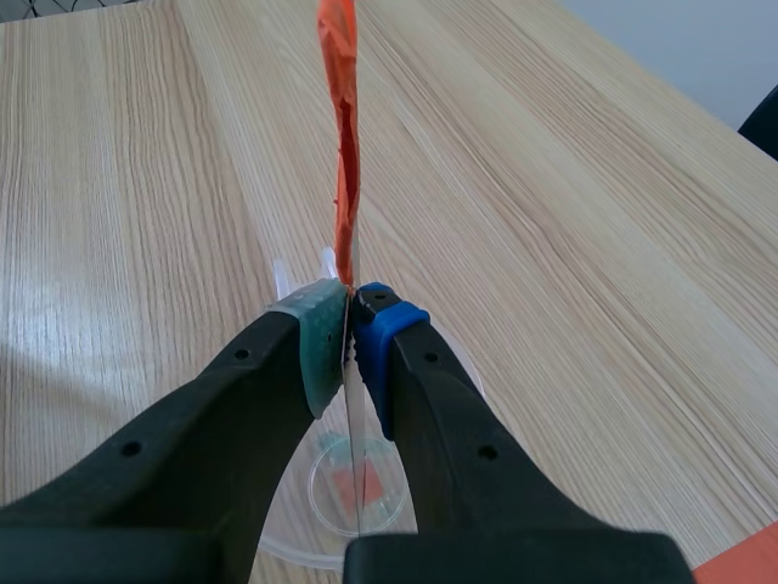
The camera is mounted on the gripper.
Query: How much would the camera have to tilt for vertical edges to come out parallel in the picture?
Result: 55 deg
